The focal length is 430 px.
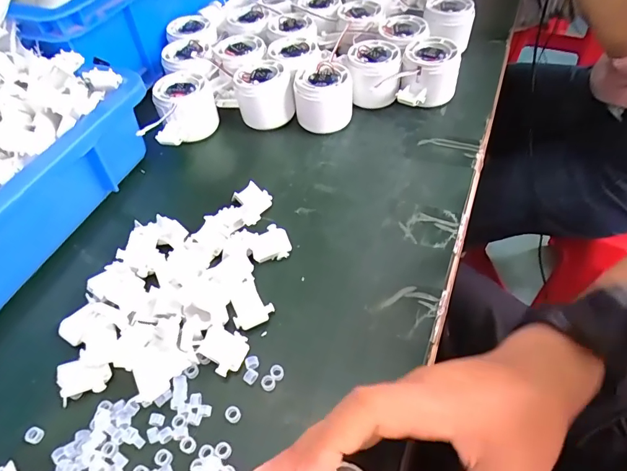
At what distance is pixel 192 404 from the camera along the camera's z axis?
277 millimetres

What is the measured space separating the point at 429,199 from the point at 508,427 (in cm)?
21.0

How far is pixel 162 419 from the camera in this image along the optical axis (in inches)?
10.72

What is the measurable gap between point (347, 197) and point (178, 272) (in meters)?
0.159

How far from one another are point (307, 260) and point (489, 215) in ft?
1.649

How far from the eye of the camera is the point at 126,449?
0.262m

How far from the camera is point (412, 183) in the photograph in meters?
0.395

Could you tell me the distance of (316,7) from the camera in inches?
20.59

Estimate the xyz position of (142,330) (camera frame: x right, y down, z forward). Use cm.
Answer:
(-12.2, 6.7, 30.9)

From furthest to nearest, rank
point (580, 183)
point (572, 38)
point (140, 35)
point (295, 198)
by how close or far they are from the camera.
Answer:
1. point (572, 38)
2. point (580, 183)
3. point (140, 35)
4. point (295, 198)

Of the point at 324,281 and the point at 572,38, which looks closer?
the point at 324,281

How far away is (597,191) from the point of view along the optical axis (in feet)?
2.214

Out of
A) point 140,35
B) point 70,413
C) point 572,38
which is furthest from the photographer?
point 572,38

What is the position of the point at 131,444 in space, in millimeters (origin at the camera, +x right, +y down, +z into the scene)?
(-111, 127, 263)

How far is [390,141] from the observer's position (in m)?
0.440

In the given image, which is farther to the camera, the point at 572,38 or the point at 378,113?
the point at 572,38

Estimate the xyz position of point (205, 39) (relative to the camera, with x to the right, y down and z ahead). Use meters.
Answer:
(-0.122, -0.221, 0.490)

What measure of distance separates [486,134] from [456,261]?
0.556ft

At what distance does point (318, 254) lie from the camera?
1.151 feet

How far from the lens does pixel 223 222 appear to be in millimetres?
360

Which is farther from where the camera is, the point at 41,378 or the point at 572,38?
the point at 572,38

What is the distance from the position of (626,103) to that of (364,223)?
0.518 metres

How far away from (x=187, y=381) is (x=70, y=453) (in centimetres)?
7.7
